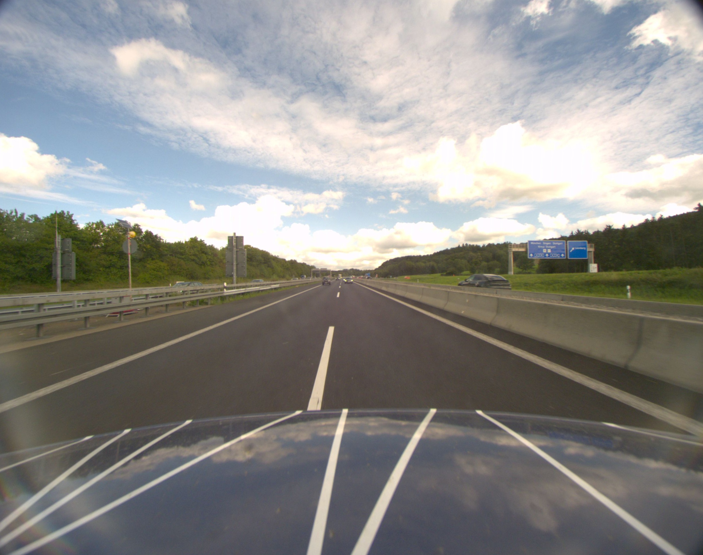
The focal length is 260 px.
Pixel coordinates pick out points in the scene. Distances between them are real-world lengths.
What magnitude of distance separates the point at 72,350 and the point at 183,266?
61.4 m

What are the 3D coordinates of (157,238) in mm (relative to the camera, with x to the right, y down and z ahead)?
(-40814, -8093, 53637)

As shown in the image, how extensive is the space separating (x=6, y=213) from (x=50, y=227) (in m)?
5.07

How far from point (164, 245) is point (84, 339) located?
191 feet

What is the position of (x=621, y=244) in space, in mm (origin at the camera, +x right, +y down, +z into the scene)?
(81253, -9859, 80666)

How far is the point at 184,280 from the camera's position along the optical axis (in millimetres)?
58011

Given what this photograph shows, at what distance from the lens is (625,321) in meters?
5.56

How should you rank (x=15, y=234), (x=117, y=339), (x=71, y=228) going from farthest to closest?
(x=71, y=228)
(x=15, y=234)
(x=117, y=339)

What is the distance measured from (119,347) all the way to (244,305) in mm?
9745

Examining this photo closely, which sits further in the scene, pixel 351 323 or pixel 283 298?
pixel 283 298

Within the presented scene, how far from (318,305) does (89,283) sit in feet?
152

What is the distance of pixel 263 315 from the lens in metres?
11.4

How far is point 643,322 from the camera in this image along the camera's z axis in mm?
5440

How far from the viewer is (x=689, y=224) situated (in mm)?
70574

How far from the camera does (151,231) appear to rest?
171 feet

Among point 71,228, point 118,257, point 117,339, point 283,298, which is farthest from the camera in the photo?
point 118,257

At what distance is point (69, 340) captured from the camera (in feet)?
24.8

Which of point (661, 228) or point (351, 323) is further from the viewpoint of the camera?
point (661, 228)

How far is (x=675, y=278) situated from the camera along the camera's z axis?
19.7 metres

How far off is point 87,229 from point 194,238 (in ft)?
81.0

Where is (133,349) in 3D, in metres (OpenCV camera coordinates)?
(-5.44, 1.80, 6.34)

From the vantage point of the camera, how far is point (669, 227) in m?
81.5

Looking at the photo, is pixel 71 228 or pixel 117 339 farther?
pixel 71 228
